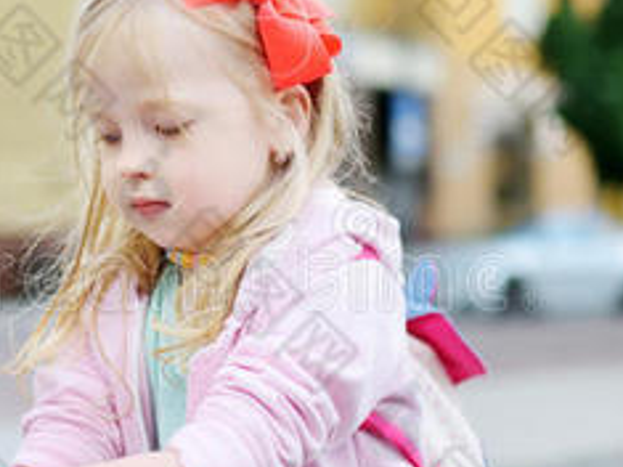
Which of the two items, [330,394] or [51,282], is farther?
[51,282]

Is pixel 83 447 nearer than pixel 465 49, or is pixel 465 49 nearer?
pixel 83 447

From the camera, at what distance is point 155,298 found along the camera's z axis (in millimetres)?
1521

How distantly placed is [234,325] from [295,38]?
0.92ft

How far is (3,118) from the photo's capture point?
73.0ft

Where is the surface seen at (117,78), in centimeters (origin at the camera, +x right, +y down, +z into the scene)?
(-18, -15, 141)

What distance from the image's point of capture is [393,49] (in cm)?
2380

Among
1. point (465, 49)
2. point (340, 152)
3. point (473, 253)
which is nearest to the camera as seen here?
point (340, 152)

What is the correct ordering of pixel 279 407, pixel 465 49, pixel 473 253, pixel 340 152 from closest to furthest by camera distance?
1. pixel 279 407
2. pixel 340 152
3. pixel 473 253
4. pixel 465 49

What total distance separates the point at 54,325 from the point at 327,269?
31 cm

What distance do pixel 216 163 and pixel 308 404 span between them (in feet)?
0.87

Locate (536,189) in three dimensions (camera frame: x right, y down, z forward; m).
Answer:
(3.93, -0.76, 26.40)

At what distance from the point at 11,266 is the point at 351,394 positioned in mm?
496

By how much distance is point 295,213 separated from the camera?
145 cm

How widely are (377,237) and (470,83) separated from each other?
923 inches

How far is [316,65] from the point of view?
1.45m

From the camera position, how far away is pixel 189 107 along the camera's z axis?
1.41 m

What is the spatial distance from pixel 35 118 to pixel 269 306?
20403 millimetres

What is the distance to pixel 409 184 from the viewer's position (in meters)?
24.6

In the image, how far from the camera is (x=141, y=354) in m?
1.48

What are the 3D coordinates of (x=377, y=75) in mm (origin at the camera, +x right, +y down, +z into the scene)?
(1029, -2463, 23500)

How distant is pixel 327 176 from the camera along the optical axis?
60.6 inches
